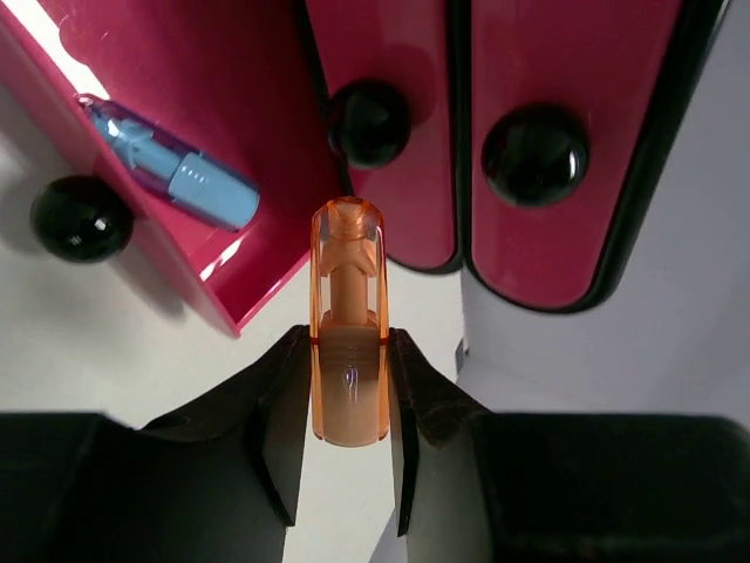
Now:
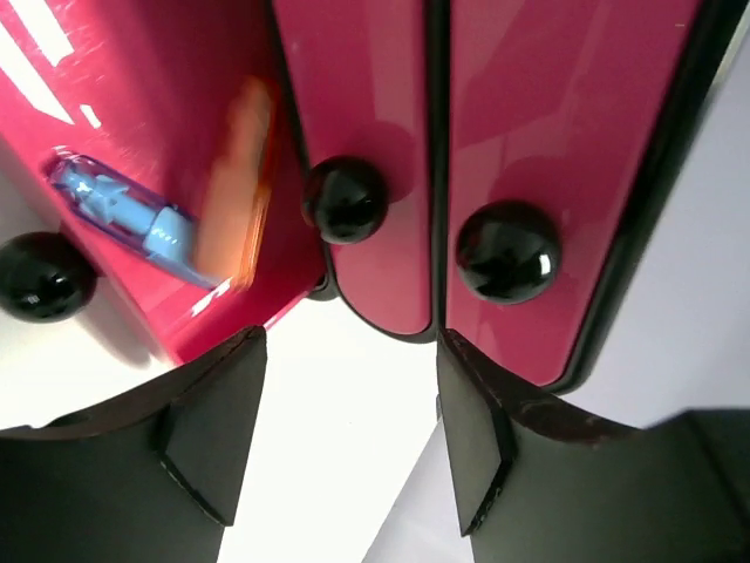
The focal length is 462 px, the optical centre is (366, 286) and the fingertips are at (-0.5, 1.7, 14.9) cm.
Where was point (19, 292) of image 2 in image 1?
[62, 233]
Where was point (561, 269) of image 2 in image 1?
[588, 171]
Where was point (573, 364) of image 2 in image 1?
[601, 273]
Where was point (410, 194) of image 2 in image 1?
[432, 114]
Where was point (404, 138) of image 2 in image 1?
[424, 59]
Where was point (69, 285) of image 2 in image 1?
[108, 227]
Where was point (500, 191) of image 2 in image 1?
[524, 96]
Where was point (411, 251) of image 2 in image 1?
[434, 175]
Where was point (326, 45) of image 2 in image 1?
out of view
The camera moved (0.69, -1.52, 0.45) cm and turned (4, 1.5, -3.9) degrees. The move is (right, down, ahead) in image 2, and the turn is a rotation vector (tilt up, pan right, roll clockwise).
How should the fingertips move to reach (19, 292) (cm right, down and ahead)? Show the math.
In image 1: (62, 233)
Lens distortion: small
Corrected for the turn = (62, 233) rotated by (-4, -1.5, 3.9) degrees = (50, 244)
Shift in y = 244 - 292 = -48 px
Pixels from centre = 244 - 286 = -42 px
Depth = (focal length · move down - pixels from centre · move ahead) / shift = (462 · (-1.52) - (-42) · 0.45) / (-48) = (-702.24 - (-18.9)) / (-48) = -683.34 / (-48) = 14.2 cm
Right of the camera = (x - centre x) · depth / focal length = (19 - 366) · 14.2 / 462 = -10.7 cm
Down from the camera = (y - centre y) · depth / focal length = (292 - 286) · 14.2 / 462 = 0.2 cm
Offset = (right, down, depth) - fingertips = (-10.7, 0.2, 14.2) - (-0.5, 1.7, 14.9) = (-10.2, -1.5, -0.7) cm
Between the fingers? no
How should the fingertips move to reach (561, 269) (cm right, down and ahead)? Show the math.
In image 1: (588, 171)
Lens distortion: small
Corrected for the turn = (588, 171) rotated by (-4, -1.5, 3.9) degrees = (576, 220)
Shift in y = 220 - 269 = -49 px
Pixels from centre = 220 - 286 = -66 px
Depth = (focal length · move down - pixels from centre · move ahead) / shift = (462 · (-1.52) - (-66) · 0.45) / (-49) = (-702.24 - (-29.7)) / (-49) = -672.54 / (-49) = 13.7 cm
Right of the camera = (x - centre x) · depth / focal length = (561 - 366) · 13.7 / 462 = 5.8 cm
Down from the camera = (y - centre y) · depth / focal length = (269 - 286) · 13.7 / 462 = -0.5 cm
Offset = (right, down, depth) - fingertips = (5.8, -0.5, 13.7) - (-0.5, 1.7, 14.9) = (6.3, -2.2, -1.2) cm
Between the fingers? no
